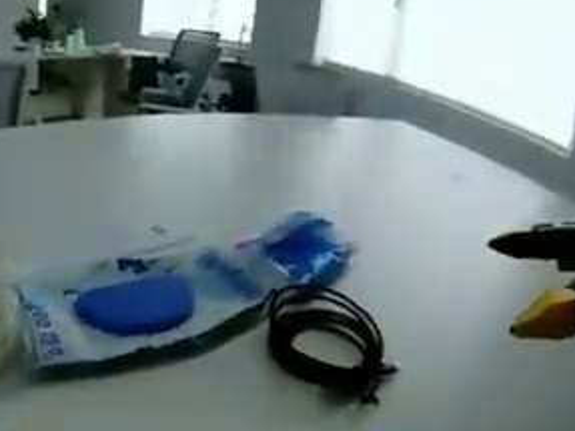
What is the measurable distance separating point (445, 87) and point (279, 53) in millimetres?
1330

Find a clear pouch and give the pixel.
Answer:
[141,303]

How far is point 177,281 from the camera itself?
37.8 centimetres

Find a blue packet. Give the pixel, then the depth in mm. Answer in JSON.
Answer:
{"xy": [301, 243], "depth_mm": 463}

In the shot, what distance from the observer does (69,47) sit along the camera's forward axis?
3.076 m

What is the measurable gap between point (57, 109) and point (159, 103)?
2.164 m

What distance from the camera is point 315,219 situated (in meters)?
0.496

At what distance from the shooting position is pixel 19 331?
0.852 ft

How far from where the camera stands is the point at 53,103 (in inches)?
152.14

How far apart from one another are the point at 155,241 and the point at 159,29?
4304 millimetres

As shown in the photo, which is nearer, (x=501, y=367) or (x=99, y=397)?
(x=99, y=397)

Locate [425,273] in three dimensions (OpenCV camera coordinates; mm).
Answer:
(175, 69, 509)

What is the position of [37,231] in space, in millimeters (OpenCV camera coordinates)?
(-287, 15, 430)

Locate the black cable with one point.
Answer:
(329, 339)

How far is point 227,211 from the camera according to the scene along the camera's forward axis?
56.0cm

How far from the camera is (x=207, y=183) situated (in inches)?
25.21

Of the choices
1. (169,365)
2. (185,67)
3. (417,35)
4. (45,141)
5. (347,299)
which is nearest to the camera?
(169,365)

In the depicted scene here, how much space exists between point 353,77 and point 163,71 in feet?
4.373

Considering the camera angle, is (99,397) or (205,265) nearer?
(99,397)

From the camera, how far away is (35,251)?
39.3 centimetres
